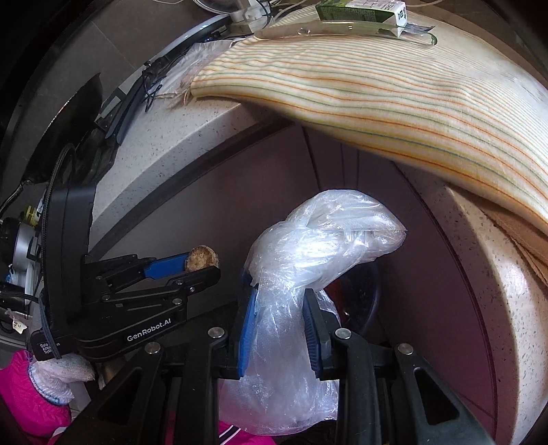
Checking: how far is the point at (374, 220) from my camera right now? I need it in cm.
Maybe 12.0 centimetres.
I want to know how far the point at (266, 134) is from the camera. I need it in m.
The point at (266, 134) sits about 0.233 metres away.
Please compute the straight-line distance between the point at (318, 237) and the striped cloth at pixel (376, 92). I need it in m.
The distance is about 0.113 metres.
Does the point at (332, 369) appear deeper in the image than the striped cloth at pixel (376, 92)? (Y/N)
N
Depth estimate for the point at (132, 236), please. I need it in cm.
The point at (132, 236) sits about 28.1 centimetres away.
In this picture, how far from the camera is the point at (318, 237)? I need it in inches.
Roughly 4.8 inches from the viewpoint.
